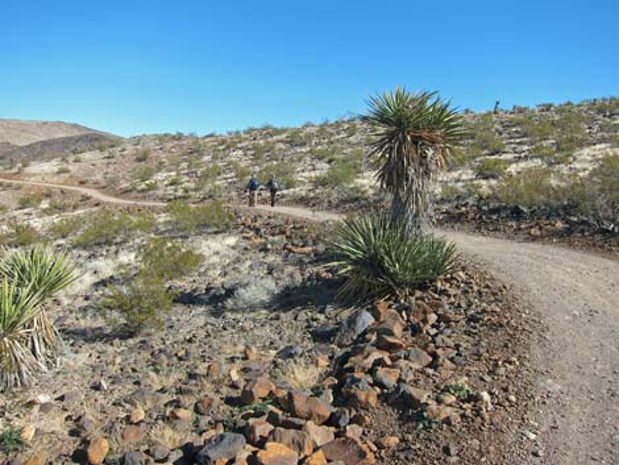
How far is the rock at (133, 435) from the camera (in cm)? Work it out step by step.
Endpoints: (122, 434), (144, 434)
Real size ≈ 28.8 cm
Size in pixels = 144 − 122 = 22 px
Focal length ≈ 530 px
Depth = focal length × real size / size in pixels = 530 × 28.8 / 22 = 693.8 cm
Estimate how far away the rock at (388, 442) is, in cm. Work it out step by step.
Endpoints: (376, 444), (399, 440)
Real size ≈ 26.1 cm
Size in pixels = √((399 − 376)² + (444 − 440)²) = 23 px
Depth = focal length × real size / size in pixels = 530 × 26.1 / 23 = 601.4 cm
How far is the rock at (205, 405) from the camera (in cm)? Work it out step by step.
Endpoints: (194, 405), (216, 405)
Real size ≈ 31.0 cm
Size in pixels = 216 − 194 = 22 px
Depth = focal length × real size / size in pixels = 530 × 31.0 / 22 = 746.8 cm
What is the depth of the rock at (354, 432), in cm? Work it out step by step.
Endpoints: (344, 429), (362, 434)
Real size ≈ 22.4 cm
Size in pixels = √((362 − 344)² + (434 − 429)²) = 19 px
Depth = focal length × real size / size in pixels = 530 × 22.4 / 19 = 624.8 cm
